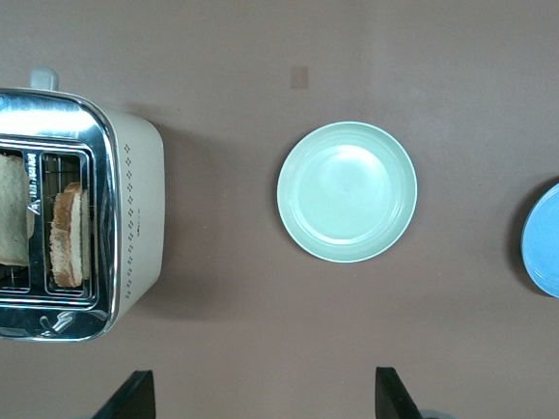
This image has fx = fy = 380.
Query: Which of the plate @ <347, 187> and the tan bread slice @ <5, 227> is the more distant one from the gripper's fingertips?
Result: plate
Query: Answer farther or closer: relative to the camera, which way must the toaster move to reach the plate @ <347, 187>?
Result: farther
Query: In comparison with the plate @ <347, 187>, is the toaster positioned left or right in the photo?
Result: left
